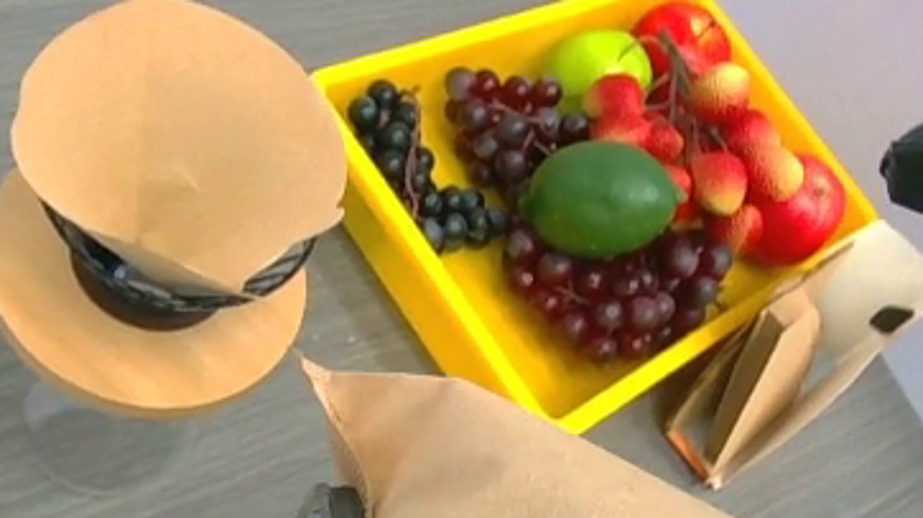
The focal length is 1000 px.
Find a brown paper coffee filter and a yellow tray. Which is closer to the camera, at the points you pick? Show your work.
Brown paper coffee filter: at (172, 131), depth ~ 35.5 cm
Yellow tray: at (478, 330), depth ~ 52.6 cm
Comparison: 35.5 < 52.6
Closer: brown paper coffee filter
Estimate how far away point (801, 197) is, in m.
0.663
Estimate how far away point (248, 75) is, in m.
0.343
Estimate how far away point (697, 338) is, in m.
0.591
